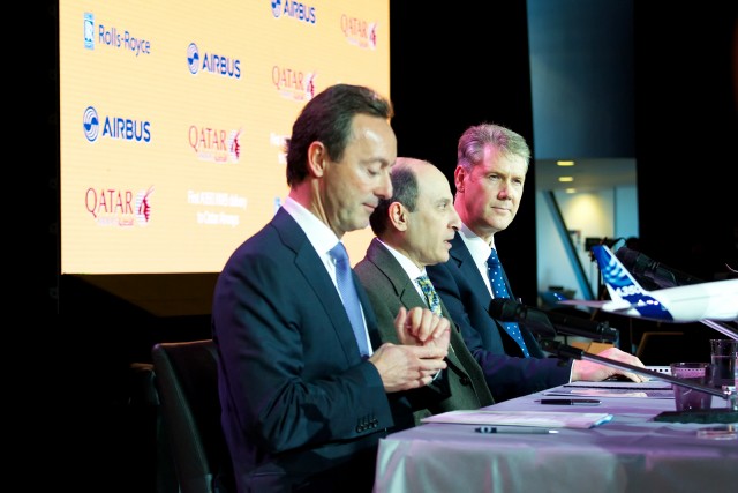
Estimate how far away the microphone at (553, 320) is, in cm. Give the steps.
Edges: (488, 306), (616, 341)
Real span across the line of sight ≈ 25.2 cm
Span in pixels = √((616 - 488)² + (341 - 306)²) = 133 px
Focal length ≈ 1650 px
Distance = focal length × real span / span in pixels = 1650 × 25.2 / 133 = 312.6 cm
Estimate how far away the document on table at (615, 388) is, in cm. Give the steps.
Edges: (542, 393), (674, 392)
Real span across the line of sight ≈ 30.9 cm
Span in pixels = √((674 - 542)² + (393 - 392)²) = 132 px
Distance = focal length × real span / span in pixels = 1650 × 30.9 / 132 = 386.2 cm
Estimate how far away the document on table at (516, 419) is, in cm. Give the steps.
Edges: (431, 416), (608, 422)
Real span across the line of sight ≈ 34.7 cm
Span in pixels = √((608 - 431)² + (422 - 416)²) = 177 px
Distance = focal length × real span / span in pixels = 1650 × 34.7 / 177 = 323.5 cm
